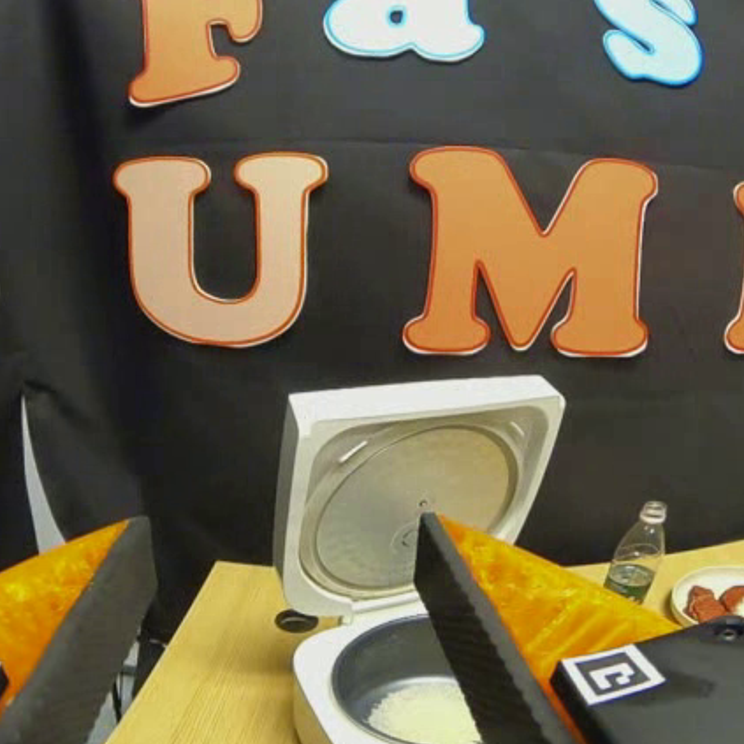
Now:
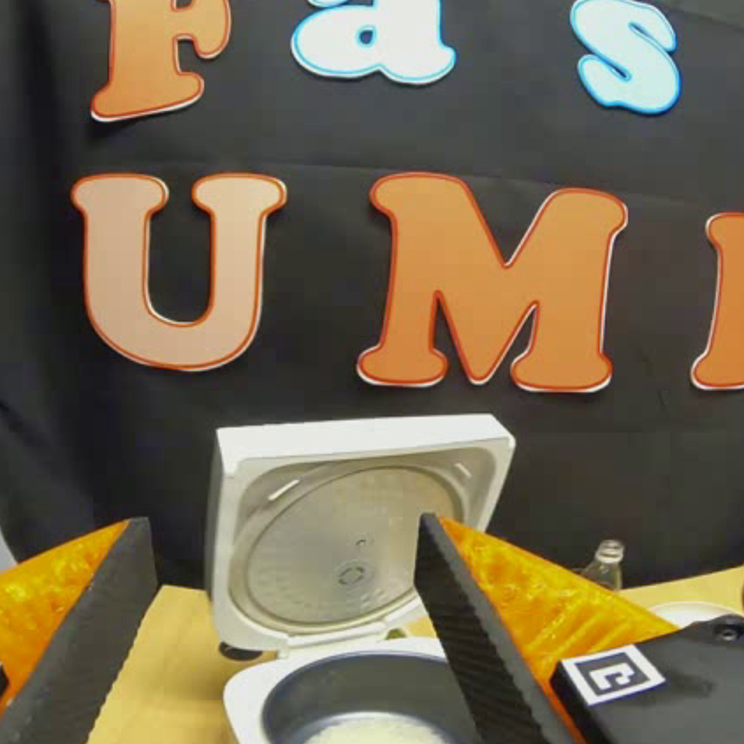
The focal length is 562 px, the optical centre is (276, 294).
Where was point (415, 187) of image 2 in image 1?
[453, 160]
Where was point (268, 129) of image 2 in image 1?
[305, 109]
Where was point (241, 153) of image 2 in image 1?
[281, 133]
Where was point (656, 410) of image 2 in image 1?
[692, 374]
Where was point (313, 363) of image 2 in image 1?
[360, 334]
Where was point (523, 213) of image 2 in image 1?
[557, 184]
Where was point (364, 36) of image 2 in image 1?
[394, 16]
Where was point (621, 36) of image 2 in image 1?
[643, 11]
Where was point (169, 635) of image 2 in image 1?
[226, 609]
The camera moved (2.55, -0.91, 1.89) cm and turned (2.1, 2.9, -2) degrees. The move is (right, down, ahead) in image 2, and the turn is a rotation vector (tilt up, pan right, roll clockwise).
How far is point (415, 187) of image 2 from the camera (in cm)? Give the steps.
In image 1: (453, 160)
Lens distortion: too large to triangulate
Estimated depth ≈ 72.1 cm
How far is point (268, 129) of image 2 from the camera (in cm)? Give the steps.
In image 1: (305, 109)
Lens distortion: too large to triangulate
Estimated depth ≈ 75.7 cm
